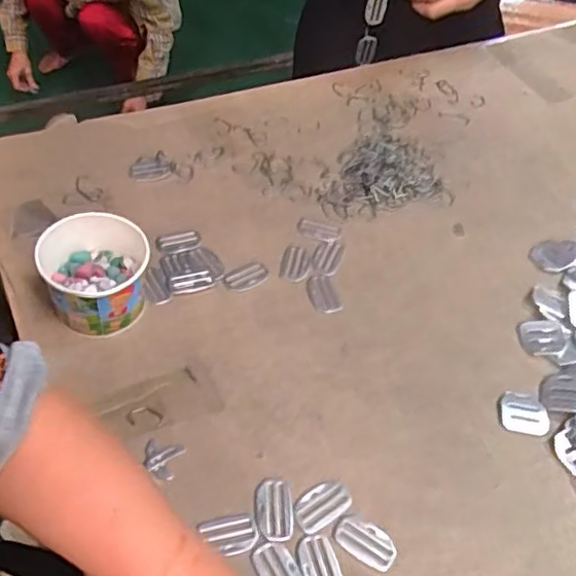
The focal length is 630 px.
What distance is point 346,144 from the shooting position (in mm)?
779

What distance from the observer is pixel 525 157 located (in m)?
0.806

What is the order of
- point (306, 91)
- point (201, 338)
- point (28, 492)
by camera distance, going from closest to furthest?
point (28, 492), point (201, 338), point (306, 91)

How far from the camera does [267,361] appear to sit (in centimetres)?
55.9

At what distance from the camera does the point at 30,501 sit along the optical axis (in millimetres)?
353

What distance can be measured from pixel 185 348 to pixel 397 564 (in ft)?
0.803

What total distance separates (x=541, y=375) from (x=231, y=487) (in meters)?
0.304

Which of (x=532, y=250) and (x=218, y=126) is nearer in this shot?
(x=532, y=250)

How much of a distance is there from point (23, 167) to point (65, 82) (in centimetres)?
165.4

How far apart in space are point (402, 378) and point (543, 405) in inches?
5.13

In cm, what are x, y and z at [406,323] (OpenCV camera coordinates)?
(11.1, 3.3, 60.3)

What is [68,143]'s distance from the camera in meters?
0.715

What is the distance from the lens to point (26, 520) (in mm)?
356

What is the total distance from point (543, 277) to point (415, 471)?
284 mm

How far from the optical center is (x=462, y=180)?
2.491 feet

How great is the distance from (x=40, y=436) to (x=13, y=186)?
40.6 centimetres

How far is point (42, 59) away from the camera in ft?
7.034

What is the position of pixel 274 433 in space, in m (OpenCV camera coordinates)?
(-0.012, 0.118, 0.511)

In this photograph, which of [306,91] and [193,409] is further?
[306,91]

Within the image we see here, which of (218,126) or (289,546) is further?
(218,126)

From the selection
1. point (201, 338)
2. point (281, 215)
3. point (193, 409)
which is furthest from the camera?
point (281, 215)

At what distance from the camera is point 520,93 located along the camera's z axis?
92.0 cm

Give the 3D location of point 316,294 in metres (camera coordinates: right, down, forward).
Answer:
(0.027, 0.006, 0.618)
